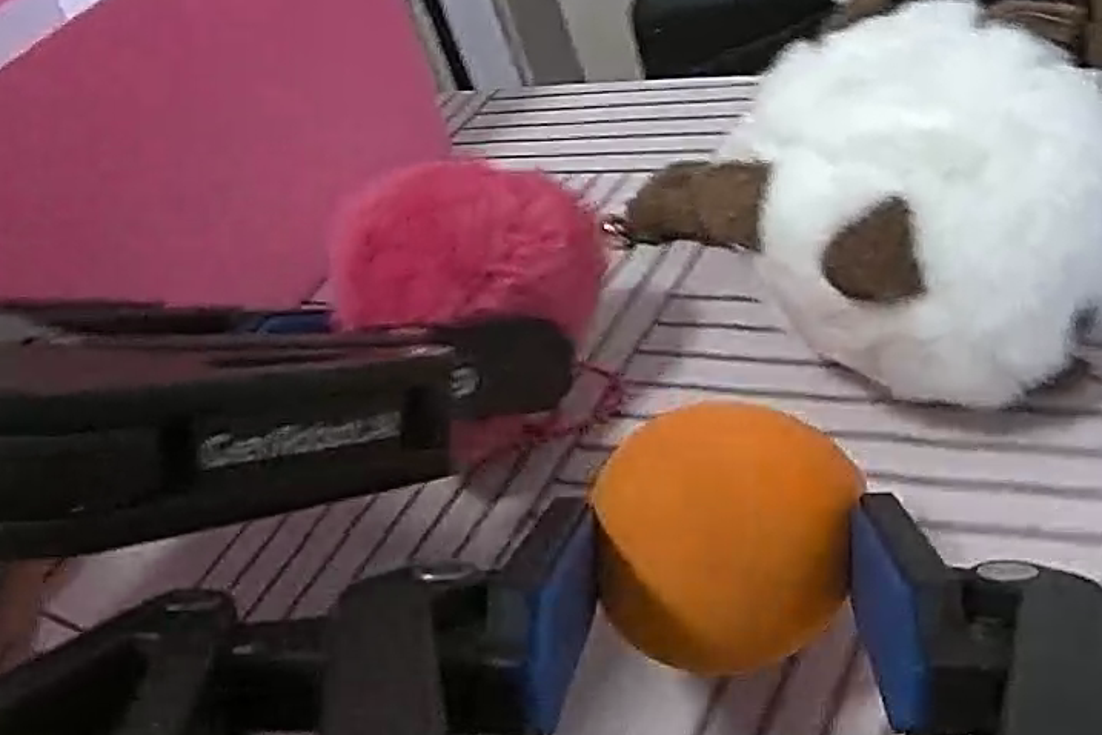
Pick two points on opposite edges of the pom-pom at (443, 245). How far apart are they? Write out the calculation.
Real span ≈ 5.7 cm
Edges: (335, 239), (604, 256)
Span in the image = √((604 - 335)² + (256 - 239)²) = 270 px
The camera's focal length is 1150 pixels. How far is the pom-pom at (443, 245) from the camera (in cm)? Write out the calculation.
Distance from the camera = focal length · real span / span in the image = 1150 · 5.7 / 270 = 24.3 cm
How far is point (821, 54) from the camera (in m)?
0.22
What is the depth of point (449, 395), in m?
0.16
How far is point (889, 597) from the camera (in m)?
0.11
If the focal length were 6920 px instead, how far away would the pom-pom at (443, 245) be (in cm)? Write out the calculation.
Distance from the camera = focal length · real span / span in the image = 6920 · 5.7 / 270 = 146.1 cm
